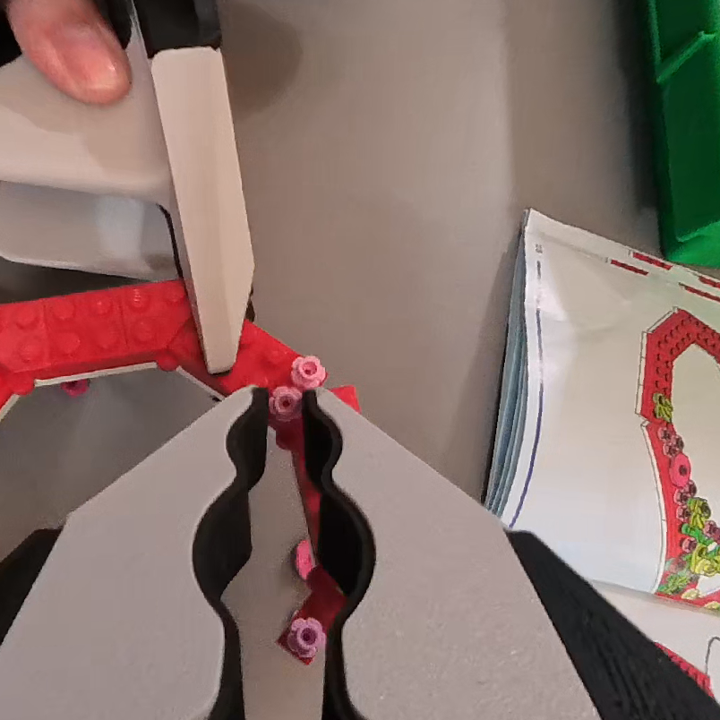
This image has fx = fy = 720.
Question: How far do you reckon the surface at x=151, y=98 is from the surface at x=622, y=591? Round it. Spell it out.
Answer: Twenty-one centimetres

Question: How far do you reckon the surface at x=585, y=439 is from the surface at x=569, y=68? Round it. Spell it out.
Answer: Sixteen centimetres

Question: How far do you reckon the surface at x=379, y=106 is from the surface at x=429, y=311? Round it. Spell it out.
Answer: Eight centimetres

Question: What depth does the camera see the surface at x=585, y=439 at? Round it. Spell it out.
Answer: Twenty-four centimetres

Question: From the camera, how far is the surface at x=622, y=591? Round it. Spell it out.
Answer: Twenty-five centimetres

